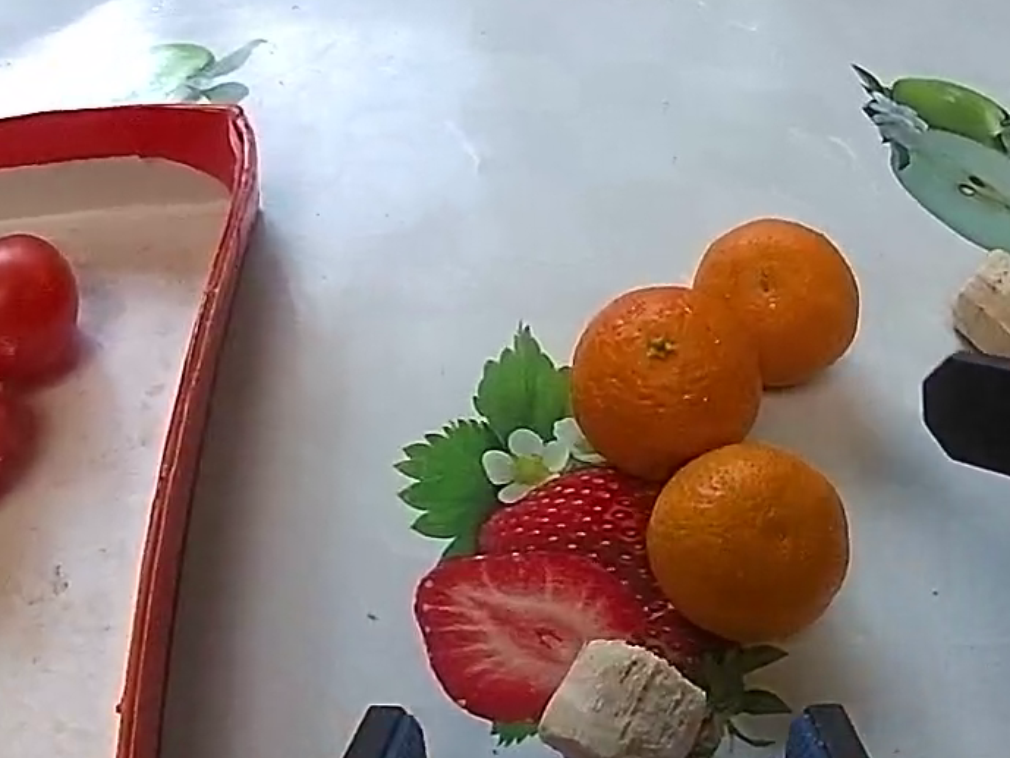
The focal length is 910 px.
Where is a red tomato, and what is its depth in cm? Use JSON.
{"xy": [8, 315], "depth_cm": 15.1}
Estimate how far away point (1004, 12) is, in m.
0.325
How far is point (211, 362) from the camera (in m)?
0.161
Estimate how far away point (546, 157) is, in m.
0.226
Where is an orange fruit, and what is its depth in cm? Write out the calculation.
Location: (749, 541)
Opposite edges: (666, 485), (831, 596)
Apparent span = √((831 - 666)² + (596 - 485)²) = 199 px
Real span ≈ 3.4 cm
Distance from the camera = focal length × real span / apparent span = 910 × 3.4 / 199 = 15.5 cm
